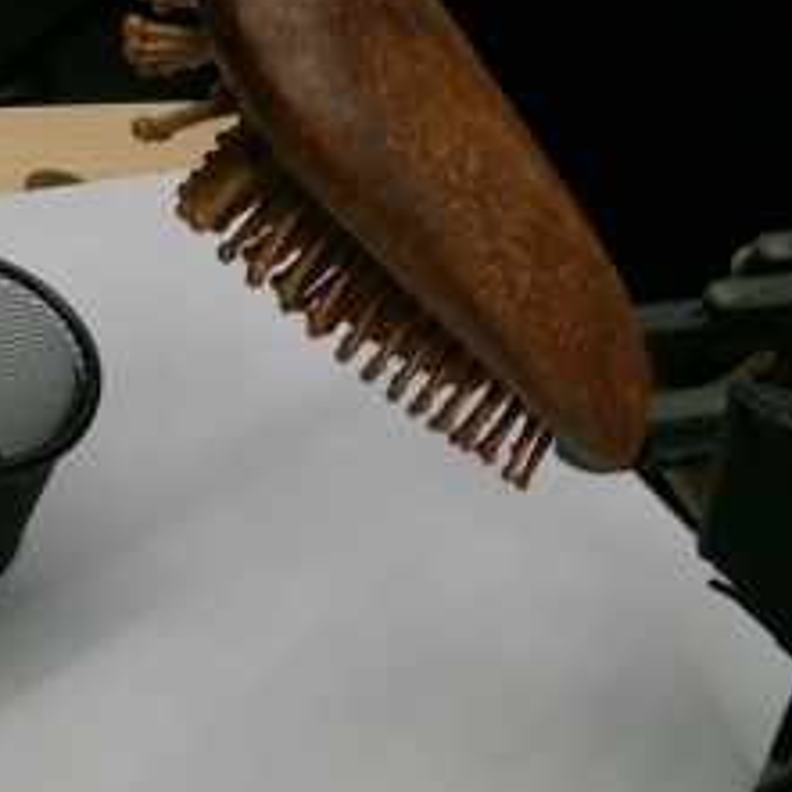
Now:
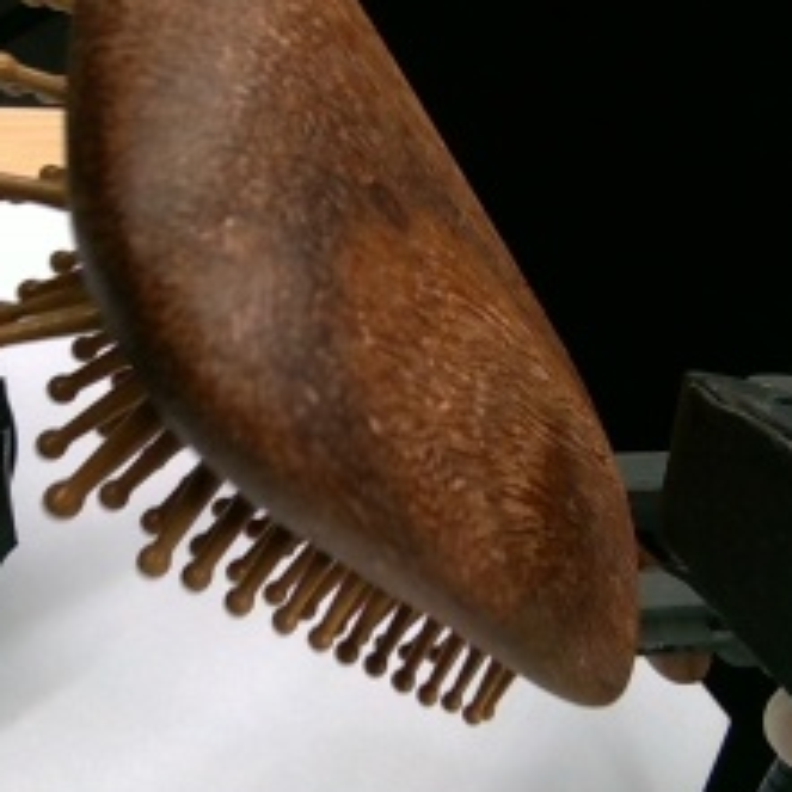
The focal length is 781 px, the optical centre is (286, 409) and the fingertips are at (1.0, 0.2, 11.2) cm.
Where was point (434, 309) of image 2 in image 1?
[433, 90]
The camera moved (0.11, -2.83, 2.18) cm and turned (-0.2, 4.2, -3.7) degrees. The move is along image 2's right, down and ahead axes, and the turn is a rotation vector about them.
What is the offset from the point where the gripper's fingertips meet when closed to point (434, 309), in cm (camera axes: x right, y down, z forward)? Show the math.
Match in image 1: (433, 90)
Lens distortion: small
Without the rotation = (433, 90) rotated by (0.2, -4.2, 3.7) degrees = (395, 99)
Disparity in y = 99 − 309 = -210 px
Pixels from centre = 99 − 409 = -310 px
Depth = (focal length × move down − pixels from centre × move ahead) / disparity = (781 × (-2.83) − (-310) × 2.18) / (-210) = (-2210.23 − (-675.8)) / (-210) = -1534.43 / (-210) = 7.3 cm
Right of the camera = (x − centre x) × depth / focal length = (434 − 286) × 7.3 / 781 = 1.4 cm
Down from the camera = (y − centre y) × depth / focal length = (309 − 409) × 7.3 / 781 = -0.9 cm
From the fingertips = (right, down, depth) − fingertips = (1.4, -0.9, 7.3) − (1.0, 0.2, 11.2) = (0.4, -1.1, -3.9) cm
Would the fingertips close on that exact spot? no
